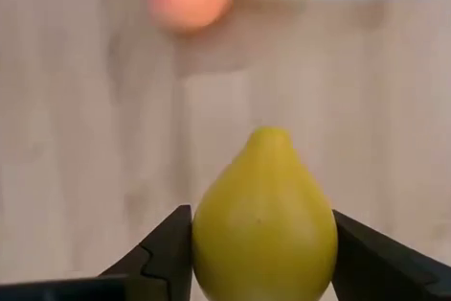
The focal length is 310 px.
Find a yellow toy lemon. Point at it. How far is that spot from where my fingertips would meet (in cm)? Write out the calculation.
Where the fingertips would meet: pixel (259, 223), depth ≈ 10.9 cm
Yellow toy lemon: pixel (264, 225), depth ≈ 7.9 cm
Ahead = object depth - fingertip depth = 7.9 - 10.9 = -3.0 cm
Right of the fingertips ≈ -0.2 cm
Down from the fingertips ≈ -0.5 cm
Total distance = √(ahead² + right² + down²) = √((-3.0)² + (-0.2)² + (-0.5)²) = 3.0 cm
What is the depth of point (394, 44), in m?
0.20
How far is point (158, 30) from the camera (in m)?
0.21
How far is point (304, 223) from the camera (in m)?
0.08
